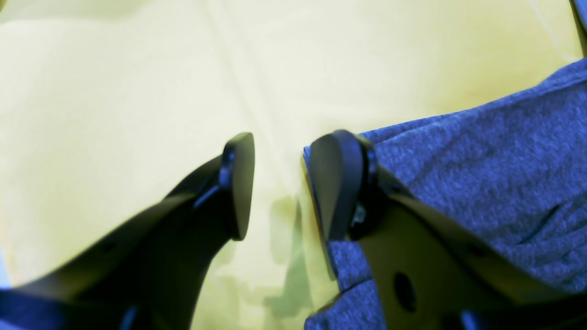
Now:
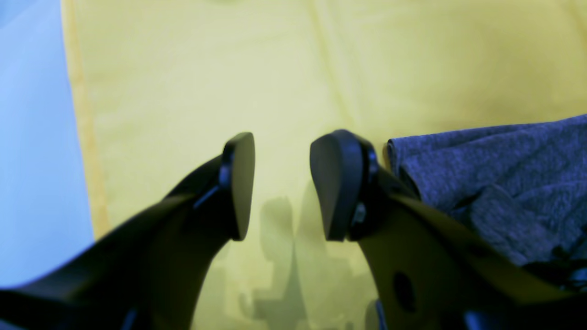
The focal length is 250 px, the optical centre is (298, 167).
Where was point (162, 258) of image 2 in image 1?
on the gripper
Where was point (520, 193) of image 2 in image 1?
[439, 186]
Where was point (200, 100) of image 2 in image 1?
[105, 130]
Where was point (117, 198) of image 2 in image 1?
[25, 246]
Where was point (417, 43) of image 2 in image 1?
[323, 47]
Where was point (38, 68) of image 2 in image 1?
out of view
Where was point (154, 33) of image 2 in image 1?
[50, 66]
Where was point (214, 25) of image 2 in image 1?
[113, 51]
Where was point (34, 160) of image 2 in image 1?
out of view
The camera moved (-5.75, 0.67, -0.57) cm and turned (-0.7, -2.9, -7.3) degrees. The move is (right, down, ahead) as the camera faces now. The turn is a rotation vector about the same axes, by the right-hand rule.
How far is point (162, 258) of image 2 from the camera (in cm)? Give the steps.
Same point in image 1: it moves with the camera, so can't triangulate
Depth by eye ~ 6.4 cm
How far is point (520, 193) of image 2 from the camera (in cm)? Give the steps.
Same point in image 1: (439, 186)
Lens distortion: small
Corrected for the turn = (439, 186) rotated by (0.7, 2.9, 7.3) degrees = (452, 203)
Disparity in x = 452 - 520 = -68 px
Pixels from centre = 452 - 298 = 154 px
Depth = (focal length * move right - pixels from centre * move ahead) / disparity = (250 * (-5.75) - 154 * (-0.57)) / (-68) = (-1437.5 - (-87.78)) / (-68) = -1349.72 / (-68) = 19.8 cm
